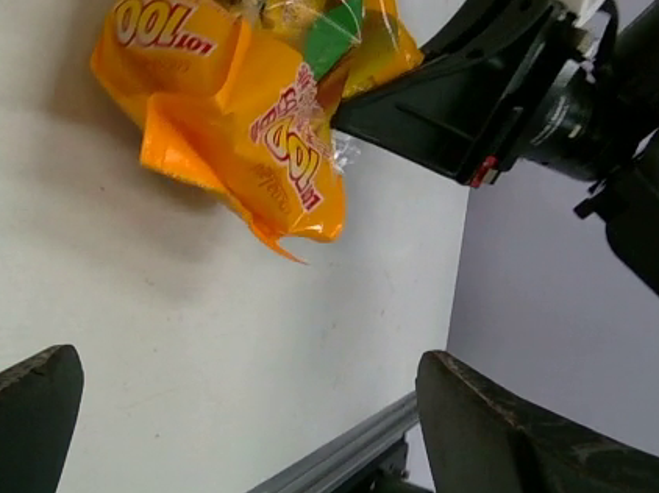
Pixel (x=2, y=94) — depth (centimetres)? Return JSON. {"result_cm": 21.9}
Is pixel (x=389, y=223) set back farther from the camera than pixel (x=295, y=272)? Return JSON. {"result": true}
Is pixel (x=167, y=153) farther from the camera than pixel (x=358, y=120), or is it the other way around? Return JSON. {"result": "pixel (x=358, y=120)"}
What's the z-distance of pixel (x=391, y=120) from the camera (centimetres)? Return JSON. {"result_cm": 33.5}
